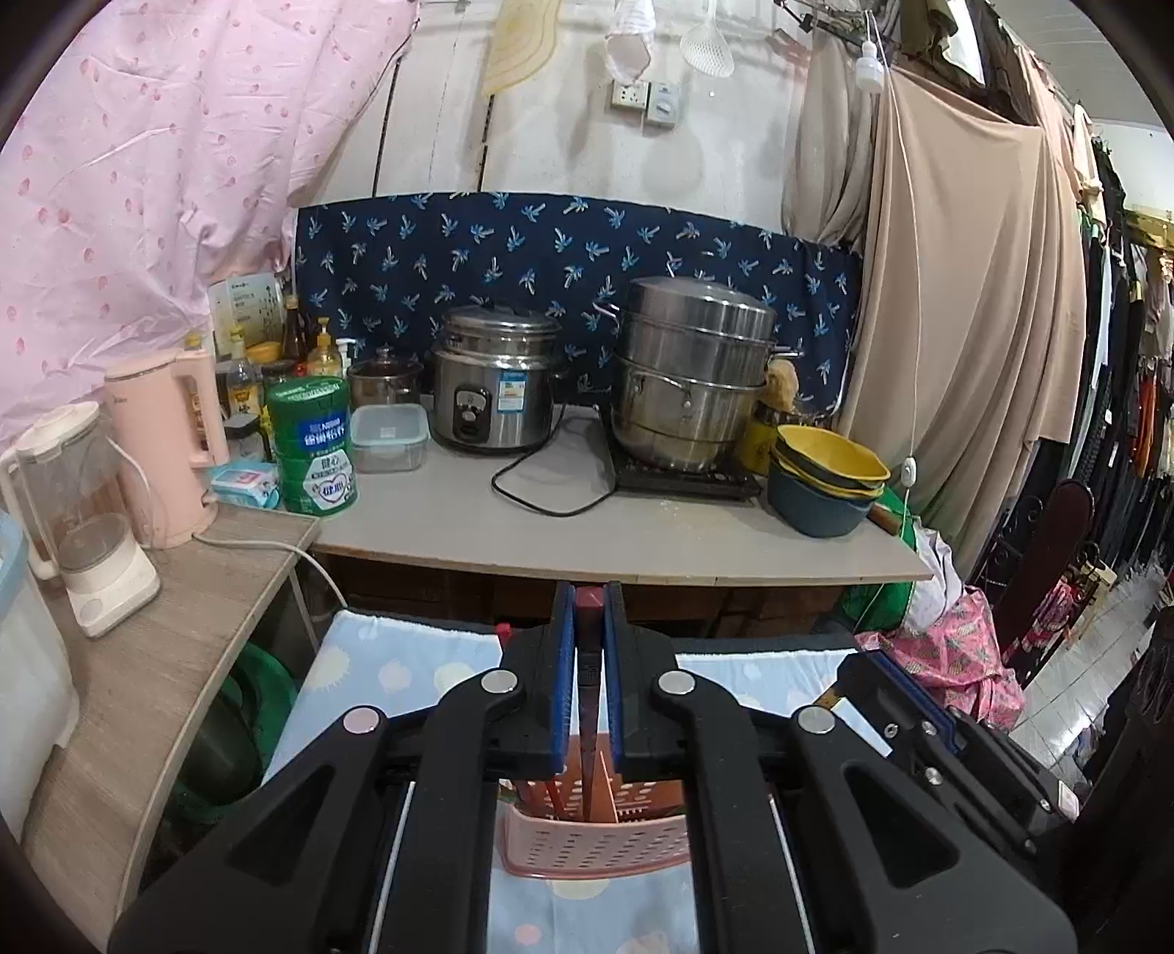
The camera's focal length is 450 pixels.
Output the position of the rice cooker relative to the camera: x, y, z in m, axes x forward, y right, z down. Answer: (0.768, -0.169, -0.154)
